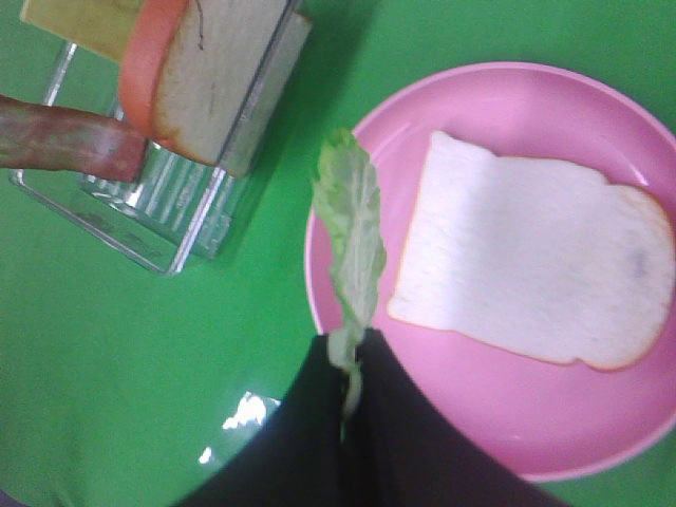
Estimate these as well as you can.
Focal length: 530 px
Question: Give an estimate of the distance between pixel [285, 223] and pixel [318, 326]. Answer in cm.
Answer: 7.6 centimeters.

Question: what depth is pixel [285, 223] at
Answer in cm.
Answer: 33.2 centimeters.

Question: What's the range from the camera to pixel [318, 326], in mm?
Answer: 288 millimeters.

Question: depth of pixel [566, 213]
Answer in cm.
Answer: 26.3 centimeters.

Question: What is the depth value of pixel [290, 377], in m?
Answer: 0.327 meters.

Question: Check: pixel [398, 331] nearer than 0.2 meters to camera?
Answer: No.

